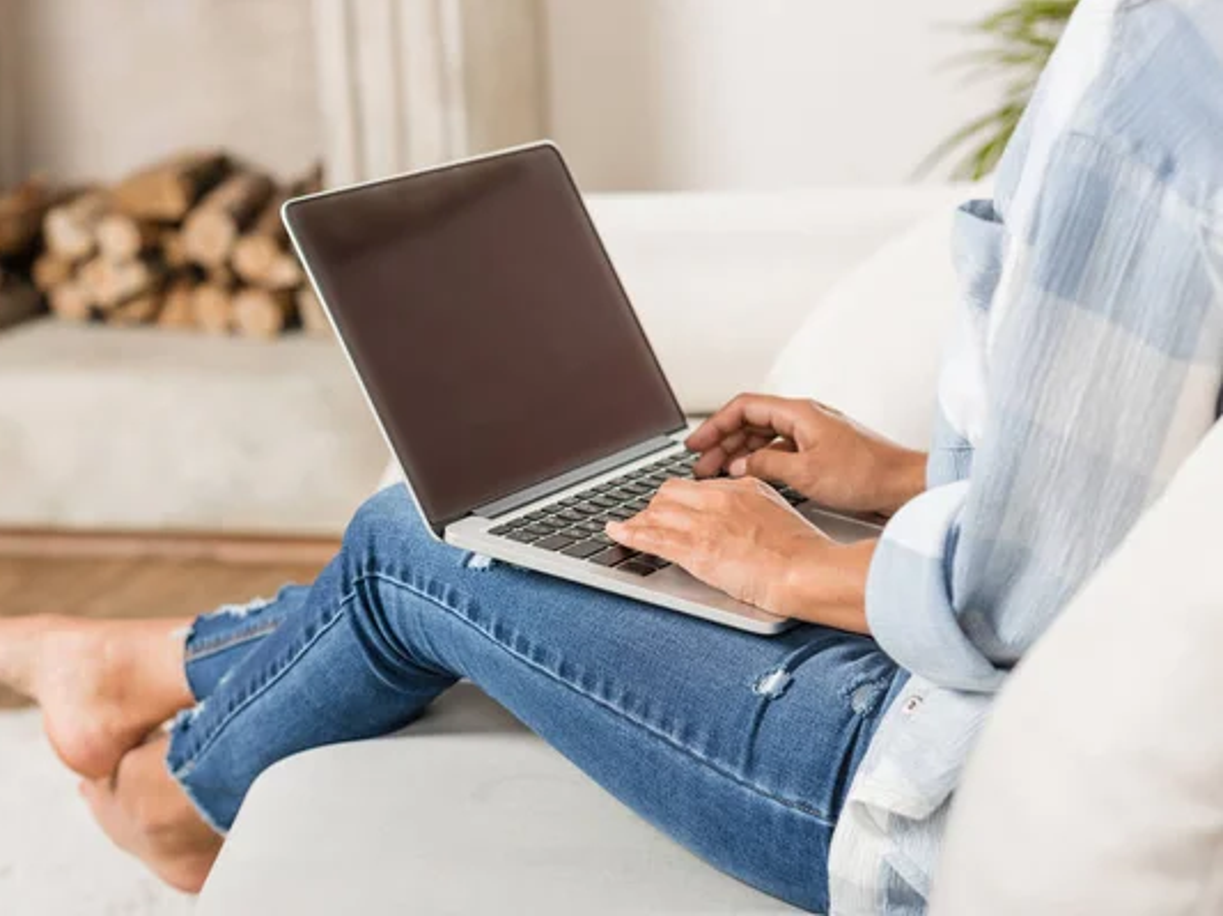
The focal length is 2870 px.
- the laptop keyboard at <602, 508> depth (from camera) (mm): 1754
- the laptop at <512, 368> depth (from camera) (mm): 1815
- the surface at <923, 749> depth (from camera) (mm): 1454
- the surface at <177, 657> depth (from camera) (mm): 1975
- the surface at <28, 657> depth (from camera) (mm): 2059
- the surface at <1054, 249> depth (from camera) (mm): 1371
